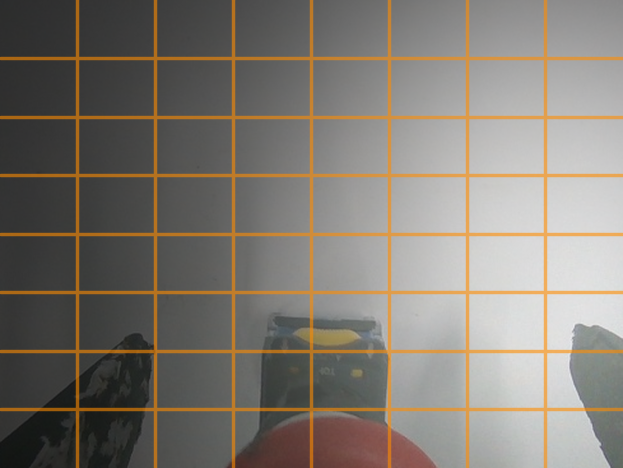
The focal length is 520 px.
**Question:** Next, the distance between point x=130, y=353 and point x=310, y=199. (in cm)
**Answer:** 6.4

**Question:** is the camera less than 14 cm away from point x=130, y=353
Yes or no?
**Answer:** yes

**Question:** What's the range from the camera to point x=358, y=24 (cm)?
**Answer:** 13.6

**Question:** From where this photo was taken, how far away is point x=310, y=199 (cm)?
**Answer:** 13.7

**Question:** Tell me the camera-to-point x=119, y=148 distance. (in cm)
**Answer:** 13.8

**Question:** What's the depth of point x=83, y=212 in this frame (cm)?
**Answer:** 13.9

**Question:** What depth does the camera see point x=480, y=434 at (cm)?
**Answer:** 13.7

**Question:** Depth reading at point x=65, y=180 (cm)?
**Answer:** 13.9

